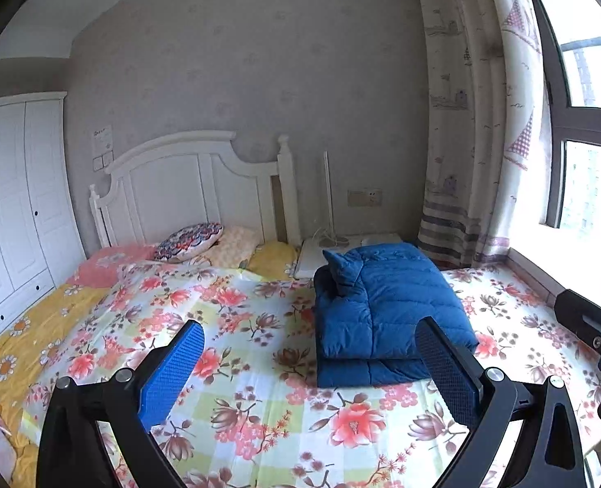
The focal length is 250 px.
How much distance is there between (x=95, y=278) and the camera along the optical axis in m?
1.09

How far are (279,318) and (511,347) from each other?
48.6 centimetres

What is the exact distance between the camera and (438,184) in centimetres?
93.5

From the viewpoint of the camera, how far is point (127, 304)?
514 mm

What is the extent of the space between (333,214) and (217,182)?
25.27 inches

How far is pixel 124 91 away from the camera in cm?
114.6

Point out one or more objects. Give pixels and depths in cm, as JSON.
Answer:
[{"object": "headboard", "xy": [185, 177], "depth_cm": 128.9}, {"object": "flowered bed cover", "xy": [247, 390], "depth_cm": 35.1}]

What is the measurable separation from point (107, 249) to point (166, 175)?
759 millimetres

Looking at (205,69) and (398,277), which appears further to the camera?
(205,69)

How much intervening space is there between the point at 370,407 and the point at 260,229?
1.14 m

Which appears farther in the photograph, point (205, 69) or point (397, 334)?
point (205, 69)

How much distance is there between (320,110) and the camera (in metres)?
1.13

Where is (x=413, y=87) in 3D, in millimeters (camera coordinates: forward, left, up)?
(1010, -554, 789)

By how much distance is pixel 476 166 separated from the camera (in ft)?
2.23

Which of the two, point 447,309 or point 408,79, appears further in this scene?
point 408,79

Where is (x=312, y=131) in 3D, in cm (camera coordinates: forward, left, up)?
(117.3, -5.6, 55.4)

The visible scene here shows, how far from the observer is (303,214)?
1.33m

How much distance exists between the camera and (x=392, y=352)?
0.31 metres
